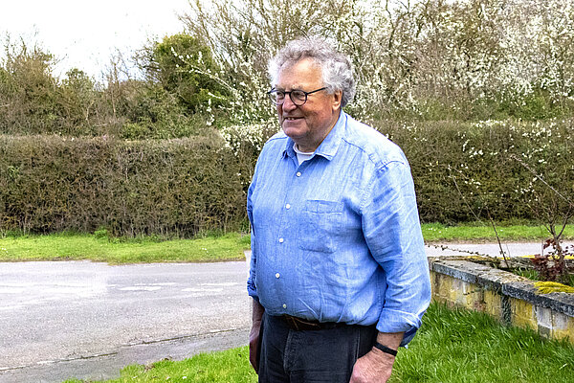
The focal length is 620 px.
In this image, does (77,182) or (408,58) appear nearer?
(77,182)

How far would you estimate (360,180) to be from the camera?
7.79 feet

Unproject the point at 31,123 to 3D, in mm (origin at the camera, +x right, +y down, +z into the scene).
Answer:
(-8646, -2311, 20828)

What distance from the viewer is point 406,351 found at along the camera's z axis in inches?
176

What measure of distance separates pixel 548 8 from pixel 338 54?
2027 cm

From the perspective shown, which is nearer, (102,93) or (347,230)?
(347,230)

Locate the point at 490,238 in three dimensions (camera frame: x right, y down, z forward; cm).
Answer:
(442, 103, 1341)

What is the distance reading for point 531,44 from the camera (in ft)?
64.8

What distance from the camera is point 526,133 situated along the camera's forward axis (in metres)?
15.0

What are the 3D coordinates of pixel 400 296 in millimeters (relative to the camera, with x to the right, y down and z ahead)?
(430, 397, 2336)

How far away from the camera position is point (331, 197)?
2.38 metres

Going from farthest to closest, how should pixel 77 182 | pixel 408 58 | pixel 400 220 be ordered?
pixel 408 58 → pixel 77 182 → pixel 400 220

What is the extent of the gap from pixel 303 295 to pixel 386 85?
15.6 metres

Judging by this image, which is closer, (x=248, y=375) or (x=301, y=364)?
(x=301, y=364)

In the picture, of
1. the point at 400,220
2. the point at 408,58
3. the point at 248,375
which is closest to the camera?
the point at 400,220

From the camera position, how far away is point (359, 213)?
2334mm

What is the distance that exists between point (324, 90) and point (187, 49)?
19052mm

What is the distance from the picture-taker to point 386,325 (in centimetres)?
234

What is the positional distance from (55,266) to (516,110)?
14.3 meters

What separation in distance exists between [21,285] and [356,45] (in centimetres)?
1154

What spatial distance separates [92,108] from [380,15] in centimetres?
1031

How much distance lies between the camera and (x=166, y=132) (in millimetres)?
19844

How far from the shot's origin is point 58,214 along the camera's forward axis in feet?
47.3
